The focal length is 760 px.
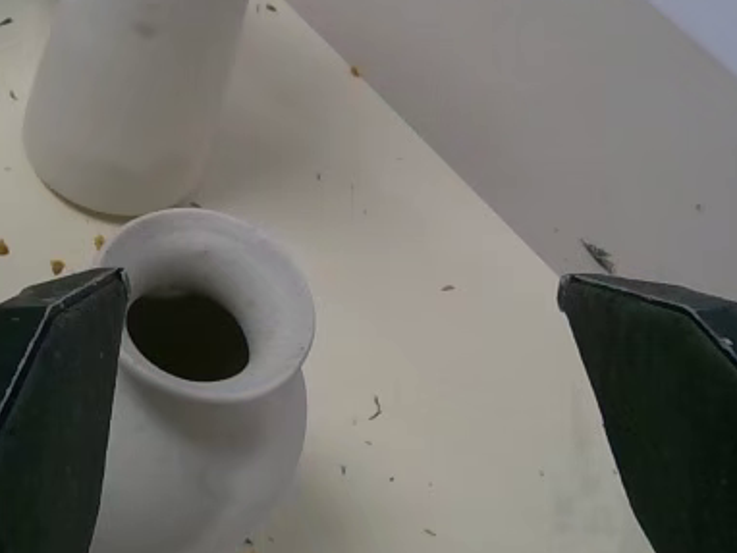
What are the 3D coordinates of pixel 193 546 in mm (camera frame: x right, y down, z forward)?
(-37, 58, 165)

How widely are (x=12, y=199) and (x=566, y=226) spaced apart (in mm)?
311

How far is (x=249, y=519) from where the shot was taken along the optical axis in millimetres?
172

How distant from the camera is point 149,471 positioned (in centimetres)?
15.3

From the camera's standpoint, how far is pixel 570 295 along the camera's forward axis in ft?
0.356

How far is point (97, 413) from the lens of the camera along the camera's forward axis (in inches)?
3.49

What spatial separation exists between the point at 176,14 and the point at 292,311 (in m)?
0.136

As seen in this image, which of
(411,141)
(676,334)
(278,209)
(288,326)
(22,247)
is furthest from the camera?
(411,141)

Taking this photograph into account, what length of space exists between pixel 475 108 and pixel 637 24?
298mm

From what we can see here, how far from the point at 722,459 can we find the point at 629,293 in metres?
0.022

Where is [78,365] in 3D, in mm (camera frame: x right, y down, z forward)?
(-31, 10, 80)

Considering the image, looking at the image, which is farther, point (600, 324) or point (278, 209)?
point (278, 209)

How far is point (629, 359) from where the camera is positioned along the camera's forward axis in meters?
0.092

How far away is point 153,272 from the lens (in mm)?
166

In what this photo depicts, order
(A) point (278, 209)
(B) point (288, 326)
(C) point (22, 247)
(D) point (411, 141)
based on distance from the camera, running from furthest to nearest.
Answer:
(D) point (411, 141), (A) point (278, 209), (C) point (22, 247), (B) point (288, 326)

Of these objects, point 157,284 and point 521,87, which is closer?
point 157,284

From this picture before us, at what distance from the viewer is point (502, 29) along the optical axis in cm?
58.2

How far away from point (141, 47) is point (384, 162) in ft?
0.631

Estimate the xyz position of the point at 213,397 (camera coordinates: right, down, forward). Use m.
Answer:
(-0.030, 0.023, 0.146)

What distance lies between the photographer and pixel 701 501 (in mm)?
79

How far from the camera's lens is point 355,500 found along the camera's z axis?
30.8cm

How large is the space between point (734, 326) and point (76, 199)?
0.286 metres

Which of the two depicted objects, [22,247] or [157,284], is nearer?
[157,284]
